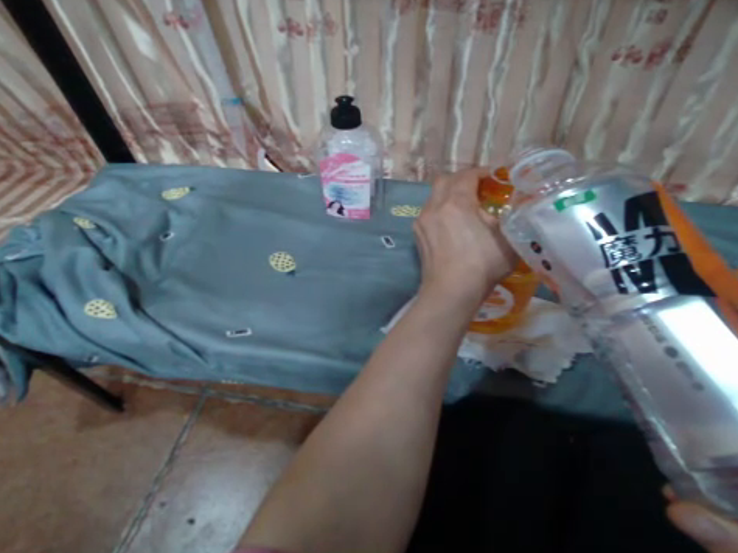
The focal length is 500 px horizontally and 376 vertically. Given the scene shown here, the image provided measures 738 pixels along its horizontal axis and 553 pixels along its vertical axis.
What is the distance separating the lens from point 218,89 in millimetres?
963

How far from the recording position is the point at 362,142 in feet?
1.662

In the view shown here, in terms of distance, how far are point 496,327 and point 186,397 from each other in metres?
0.654

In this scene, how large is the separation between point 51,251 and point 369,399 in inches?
16.58

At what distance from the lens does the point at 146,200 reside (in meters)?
0.604

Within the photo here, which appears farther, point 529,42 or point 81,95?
point 529,42

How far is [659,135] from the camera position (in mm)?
870

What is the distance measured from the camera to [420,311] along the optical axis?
317mm

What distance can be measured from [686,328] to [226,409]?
2.732 feet

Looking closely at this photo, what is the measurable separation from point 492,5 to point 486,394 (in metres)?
0.715

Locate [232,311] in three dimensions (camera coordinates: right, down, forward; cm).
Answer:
(-13.8, 4.4, 50.8)

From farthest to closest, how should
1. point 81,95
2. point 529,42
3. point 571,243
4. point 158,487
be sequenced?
point 158,487 > point 529,42 > point 81,95 > point 571,243

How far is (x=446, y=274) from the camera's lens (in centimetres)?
32.7

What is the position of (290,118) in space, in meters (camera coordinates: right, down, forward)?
(-0.159, -0.421, 0.945)

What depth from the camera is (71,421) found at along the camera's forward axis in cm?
89.8

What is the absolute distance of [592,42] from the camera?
2.358 feet

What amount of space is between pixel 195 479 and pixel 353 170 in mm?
680

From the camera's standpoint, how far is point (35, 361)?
2.319 feet

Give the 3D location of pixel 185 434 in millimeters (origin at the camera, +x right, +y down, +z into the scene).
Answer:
(-305, 340, 872)

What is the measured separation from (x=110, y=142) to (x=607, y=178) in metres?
0.664

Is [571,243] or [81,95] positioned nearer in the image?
[571,243]

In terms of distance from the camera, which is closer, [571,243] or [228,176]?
[571,243]

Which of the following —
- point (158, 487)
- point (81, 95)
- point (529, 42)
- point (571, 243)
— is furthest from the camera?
point (158, 487)
